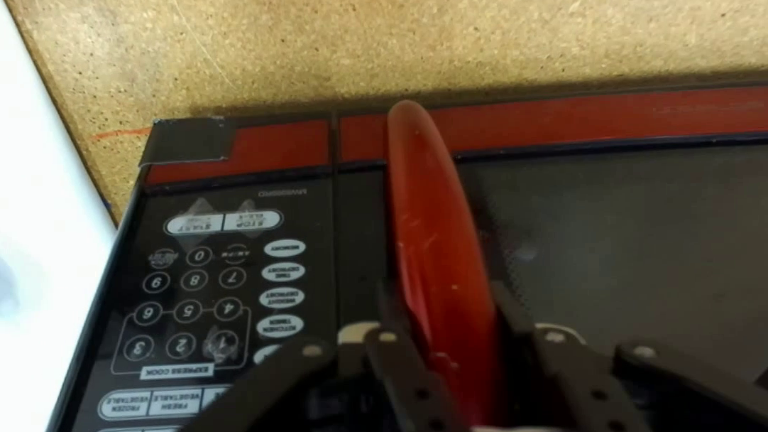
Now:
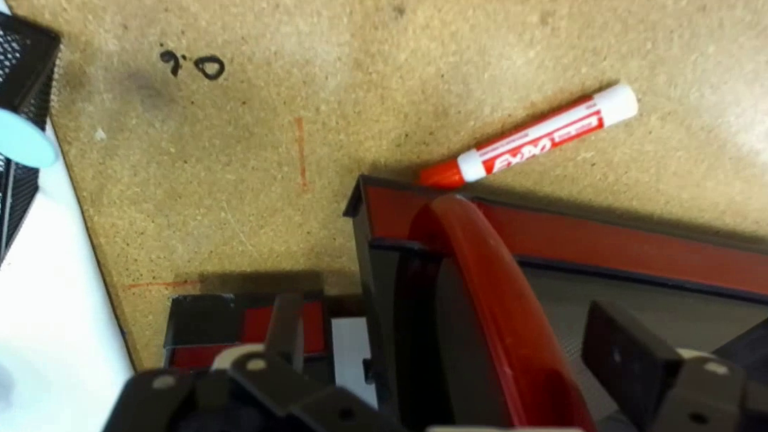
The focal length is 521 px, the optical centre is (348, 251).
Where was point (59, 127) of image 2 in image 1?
out of view
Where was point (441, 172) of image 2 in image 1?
out of view
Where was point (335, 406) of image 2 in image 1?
on the gripper
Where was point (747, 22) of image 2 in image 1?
out of view
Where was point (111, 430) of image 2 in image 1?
on the gripper
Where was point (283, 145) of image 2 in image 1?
out of view
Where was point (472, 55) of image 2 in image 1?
out of view
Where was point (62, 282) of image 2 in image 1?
[22, 131]
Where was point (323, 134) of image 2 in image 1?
out of view
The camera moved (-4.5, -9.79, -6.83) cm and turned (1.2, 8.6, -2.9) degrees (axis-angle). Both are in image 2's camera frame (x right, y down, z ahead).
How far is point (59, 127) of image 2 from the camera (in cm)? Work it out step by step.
Match in image 1: out of view, so can't triangulate
Depth by eye ≈ 27.3 cm
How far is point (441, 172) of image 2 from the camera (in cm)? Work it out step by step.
Match in image 1: out of view, so can't triangulate
Depth by eye ≈ 29.8 cm
